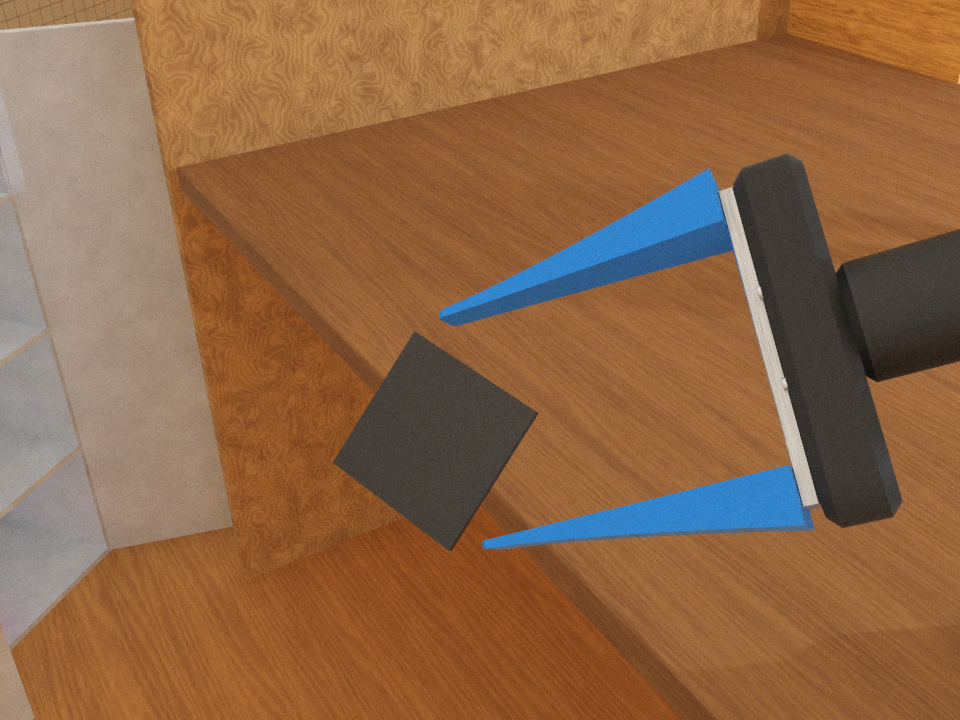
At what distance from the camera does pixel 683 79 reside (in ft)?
4.96

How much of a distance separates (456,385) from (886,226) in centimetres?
79.0

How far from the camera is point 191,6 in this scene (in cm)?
120.9

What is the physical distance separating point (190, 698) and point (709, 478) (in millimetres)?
942

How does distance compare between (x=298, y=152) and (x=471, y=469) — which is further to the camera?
(x=298, y=152)

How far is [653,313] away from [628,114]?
0.52m

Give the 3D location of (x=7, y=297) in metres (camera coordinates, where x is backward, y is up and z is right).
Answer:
(-1.467, 0.085, -0.640)

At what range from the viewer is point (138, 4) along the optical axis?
1.18 metres

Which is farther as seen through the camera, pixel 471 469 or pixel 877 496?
pixel 471 469

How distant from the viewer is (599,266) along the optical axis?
0.41 metres

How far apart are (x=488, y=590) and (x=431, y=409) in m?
1.20

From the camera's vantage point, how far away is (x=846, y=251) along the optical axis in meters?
1.04

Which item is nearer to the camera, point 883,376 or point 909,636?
point 883,376

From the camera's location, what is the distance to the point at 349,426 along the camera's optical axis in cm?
159.1

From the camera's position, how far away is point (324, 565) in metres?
1.64

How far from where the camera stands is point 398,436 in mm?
436

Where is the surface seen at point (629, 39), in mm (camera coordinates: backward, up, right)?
(-1542, 456, 213)
